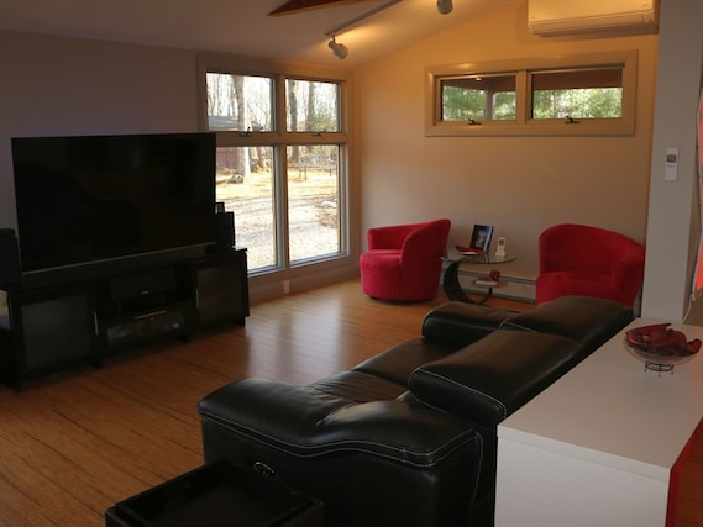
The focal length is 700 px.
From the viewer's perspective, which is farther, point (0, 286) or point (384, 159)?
point (384, 159)

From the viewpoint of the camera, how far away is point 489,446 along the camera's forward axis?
2.05 metres

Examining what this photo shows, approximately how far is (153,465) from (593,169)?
445 centimetres

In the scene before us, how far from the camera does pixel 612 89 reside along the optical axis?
592 centimetres

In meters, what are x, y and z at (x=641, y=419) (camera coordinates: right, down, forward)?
(0.73, 0.39, 1.76)

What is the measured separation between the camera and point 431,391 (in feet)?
6.78

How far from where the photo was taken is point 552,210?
6.32 m

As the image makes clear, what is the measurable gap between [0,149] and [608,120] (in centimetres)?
471

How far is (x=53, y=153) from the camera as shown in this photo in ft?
14.5

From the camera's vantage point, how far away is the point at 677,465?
153cm

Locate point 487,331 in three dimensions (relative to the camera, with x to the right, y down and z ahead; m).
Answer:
(0.65, 0.32, 3.32)

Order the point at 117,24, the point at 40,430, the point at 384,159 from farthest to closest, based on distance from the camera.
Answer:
the point at 384,159 → the point at 117,24 → the point at 40,430

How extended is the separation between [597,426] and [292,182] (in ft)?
18.1

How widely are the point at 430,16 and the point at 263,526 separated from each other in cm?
535

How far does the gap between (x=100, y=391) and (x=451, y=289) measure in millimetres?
3091

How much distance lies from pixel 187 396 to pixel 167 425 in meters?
0.42

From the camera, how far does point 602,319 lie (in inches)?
105

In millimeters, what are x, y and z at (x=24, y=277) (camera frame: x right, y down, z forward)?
(-2199, 91, 4662)

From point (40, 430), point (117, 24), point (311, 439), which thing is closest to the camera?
point (311, 439)

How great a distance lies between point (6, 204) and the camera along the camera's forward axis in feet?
15.3

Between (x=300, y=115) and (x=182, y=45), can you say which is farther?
(x=300, y=115)

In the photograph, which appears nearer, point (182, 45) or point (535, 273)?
point (182, 45)

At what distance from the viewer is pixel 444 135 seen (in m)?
6.89
